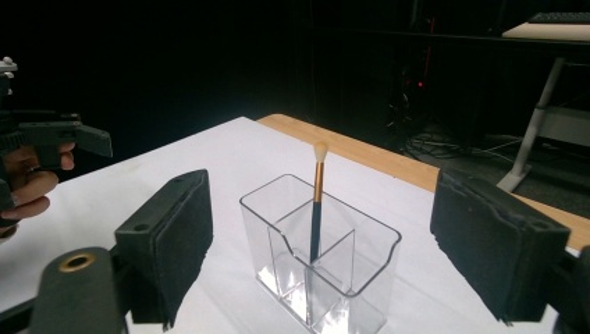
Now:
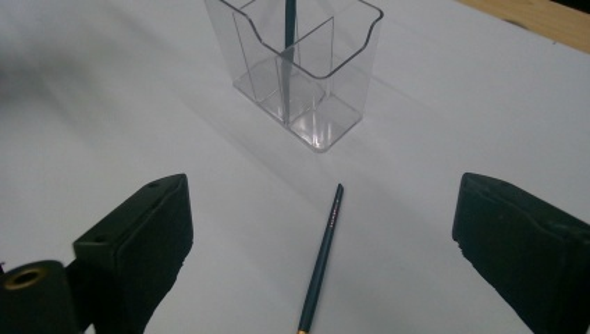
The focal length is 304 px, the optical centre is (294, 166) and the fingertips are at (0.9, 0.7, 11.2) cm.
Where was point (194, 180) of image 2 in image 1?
out of view
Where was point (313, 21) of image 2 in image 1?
[336, 233]
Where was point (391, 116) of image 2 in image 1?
[416, 317]
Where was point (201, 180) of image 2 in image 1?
out of view
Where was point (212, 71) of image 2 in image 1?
[236, 261]
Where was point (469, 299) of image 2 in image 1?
out of view
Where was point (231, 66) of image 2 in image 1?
[256, 258]
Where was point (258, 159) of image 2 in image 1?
out of view
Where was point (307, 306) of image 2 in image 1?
out of view
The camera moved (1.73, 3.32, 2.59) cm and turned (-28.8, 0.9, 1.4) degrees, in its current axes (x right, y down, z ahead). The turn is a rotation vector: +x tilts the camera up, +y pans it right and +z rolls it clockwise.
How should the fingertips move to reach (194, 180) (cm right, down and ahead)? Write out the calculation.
In image 1: out of view, so can't triangulate
Estimated depth ~ 25.9 cm
Right of the camera = (x - centre x) * depth / focal length = (194 - 294) * 25.9 / 304 = -8.5 cm
Down from the camera = (y - centre y) * depth / focal length = (180 - 166) * 25.9 / 304 = 1.2 cm
From the fingertips = (right, down, depth) - fingertips = (-8.5, 1.2, 25.9) - (0.9, 0.7, 11.2) = (-9.4, 0.5, 14.7) cm
Between the fingers? no
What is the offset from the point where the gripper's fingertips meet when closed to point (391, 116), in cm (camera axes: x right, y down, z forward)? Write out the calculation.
In image 1: (416, 317)
Lens distortion: small, but the point shifts too little to triangulate reliably
Estimated depth ~ 27.8 cm
Right of the camera = (x - centre x) * depth / focal length = (391 - 294) * 27.8 / 304 = 8.9 cm
Down from the camera = (y - centre y) * depth / focal length = (116 - 166) * 27.8 / 304 = -4.6 cm
From the fingertips = (right, down, depth) - fingertips = (8.9, -4.6, 27.8) - (0.9, 0.7, 11.2) = (8.0, -5.3, 16.6) cm
Between the fingers? no
